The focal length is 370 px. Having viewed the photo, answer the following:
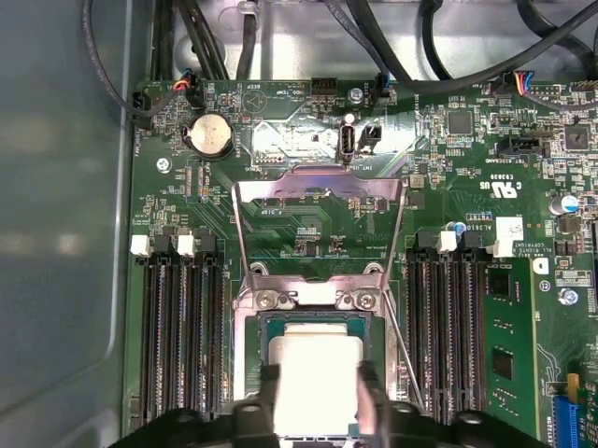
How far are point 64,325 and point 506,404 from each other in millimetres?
178

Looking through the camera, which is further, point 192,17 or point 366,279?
point 192,17

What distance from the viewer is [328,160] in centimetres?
17.9

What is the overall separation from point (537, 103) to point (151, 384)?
0.761 ft

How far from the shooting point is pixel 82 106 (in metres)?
0.146

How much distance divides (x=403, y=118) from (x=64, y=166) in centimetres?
15.0

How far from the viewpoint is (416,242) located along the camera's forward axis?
170 mm

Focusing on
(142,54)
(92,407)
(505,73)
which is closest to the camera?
(92,407)

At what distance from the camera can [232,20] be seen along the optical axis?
0.207 meters

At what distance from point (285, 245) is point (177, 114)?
0.278 feet

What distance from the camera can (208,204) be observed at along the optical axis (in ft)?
0.592

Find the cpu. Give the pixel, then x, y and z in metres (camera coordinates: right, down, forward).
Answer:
[318,367], at (0.009, 0.062, 0.163)

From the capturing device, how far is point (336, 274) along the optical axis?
175mm

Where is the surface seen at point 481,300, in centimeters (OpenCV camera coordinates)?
(8.4, 3.3, 16.8)

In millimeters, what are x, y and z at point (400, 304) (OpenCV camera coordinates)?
(48, 36, 174)

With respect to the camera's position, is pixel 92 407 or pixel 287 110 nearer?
pixel 92 407

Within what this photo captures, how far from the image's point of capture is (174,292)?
0.570ft

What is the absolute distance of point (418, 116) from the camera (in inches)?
7.23
